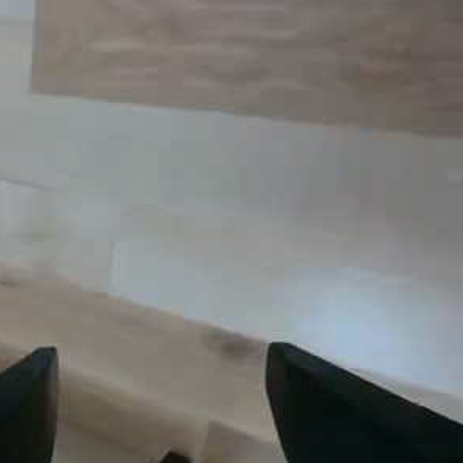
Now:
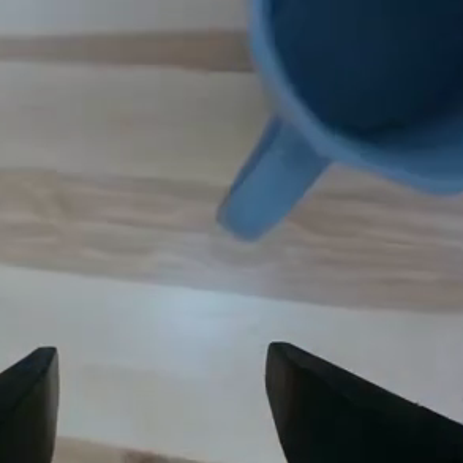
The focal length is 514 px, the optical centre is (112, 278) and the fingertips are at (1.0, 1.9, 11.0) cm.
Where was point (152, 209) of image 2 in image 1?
[269, 23]
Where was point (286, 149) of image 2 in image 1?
out of view
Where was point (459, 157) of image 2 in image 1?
out of view
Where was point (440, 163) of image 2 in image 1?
out of view
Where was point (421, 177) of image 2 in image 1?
out of view
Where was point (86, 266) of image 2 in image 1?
[188, 97]
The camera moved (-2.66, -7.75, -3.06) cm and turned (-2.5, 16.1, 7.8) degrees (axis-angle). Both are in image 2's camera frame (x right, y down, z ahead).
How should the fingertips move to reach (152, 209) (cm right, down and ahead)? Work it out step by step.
Same point in image 1: (269, 23)
Lens distortion: small
With the camera's turn undone = (269, 23) rotated by (2.5, -16.1, -7.8) degrees = (86, -5)
Shift in y = -5 - 209 = -214 px
Pixels from centre = -5 - 278 = -283 px
Depth = (focal length · move down - pixels from centre · move ahead) / shift = (514 · (-7.75) - (-283) · (-3.06)) / (-214) = (-3983.5 - 865.98) / (-214) = -4849.48 / (-214) = 22.7 cm
Right of the camera = (x - centre x) · depth / focal length = (152 - 112) · 22.7 / 514 = 1.8 cm
Down from the camera = (y - centre y) · depth / focal length = (209 - 278) · 22.7 / 514 = -3.0 cm
From the fingertips = (right, down, depth) - fingertips = (1.8, -3.0, 22.7) - (1.0, 1.9, 11.0) = (0.8, -4.9, 11.7) cm
Would closing now pinch that exact spot? no
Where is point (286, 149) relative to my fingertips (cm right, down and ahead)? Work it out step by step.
Same point in image 1: out of view, so can't triangulate
Estimated depth ≈ 12.6 cm
Right of the camera = (x - centre x) · depth / focal length = (286 - 112) · 12.6 / 514 = 4.3 cm
Down from the camera = (y - centre y) · depth / focal length = (149 - 278) · 12.6 / 514 = -3.2 cm
From the fingertips = (right, down, depth) - fingertips = (4.3, -3.2, 12.6) - (1.0, 1.9, 11.0) = (3.3, -5.1, 1.6) cm
Would closing now pinch that exact spot? no
